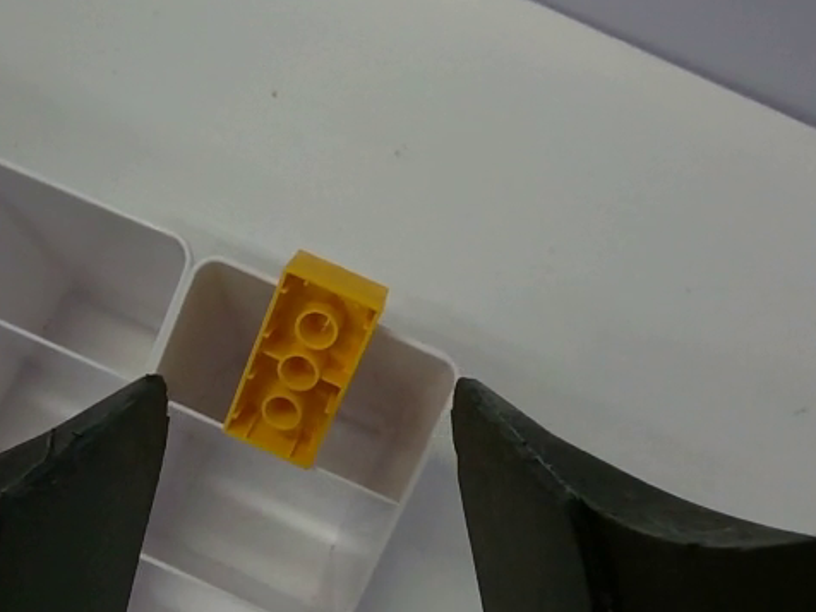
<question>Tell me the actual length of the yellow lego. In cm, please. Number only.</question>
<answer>6.5</answer>
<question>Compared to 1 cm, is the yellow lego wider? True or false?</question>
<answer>True</answer>
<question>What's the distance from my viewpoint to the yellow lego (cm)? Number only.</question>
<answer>20.2</answer>
